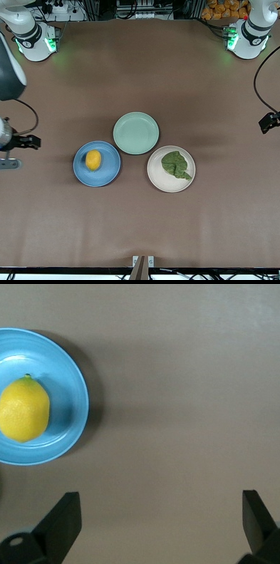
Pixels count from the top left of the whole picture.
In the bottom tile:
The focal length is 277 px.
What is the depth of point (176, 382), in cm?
41.3
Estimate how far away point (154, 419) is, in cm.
42.4
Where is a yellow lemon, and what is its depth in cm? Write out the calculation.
Location: (23, 409)
Edge pixels: (1, 432), (44, 389)
Size in the image = sqrt((44 - 1)**2 + (432 - 389)**2) = 61 px
Real size ~ 7.6 cm
Depth = focal length * real size / size in the image = 277 * 7.6 / 61 = 34.5 cm
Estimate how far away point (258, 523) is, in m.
0.118
